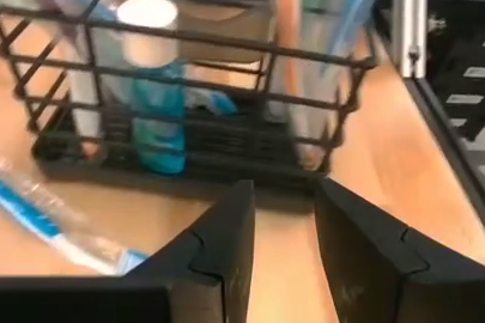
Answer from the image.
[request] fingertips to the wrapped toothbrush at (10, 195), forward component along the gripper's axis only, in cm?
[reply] The forward distance from the fingertips along the gripper's axis to the wrapped toothbrush at (10, 195) is 7.4 centimetres.
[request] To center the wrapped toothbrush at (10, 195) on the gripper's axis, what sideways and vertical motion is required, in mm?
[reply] Aligning the claw with the wrapped toothbrush at (10, 195) in gripper coordinates takes 134 millimetres left and 47 millimetres down.
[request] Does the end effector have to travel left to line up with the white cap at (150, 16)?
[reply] yes
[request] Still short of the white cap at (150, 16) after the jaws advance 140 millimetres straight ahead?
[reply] no
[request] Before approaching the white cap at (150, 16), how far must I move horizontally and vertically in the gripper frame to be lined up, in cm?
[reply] Aligning the claw with the white cap at (150, 16) in the gripper's own frame takes 5.0 centimetres left and 4.2 centimetres up.
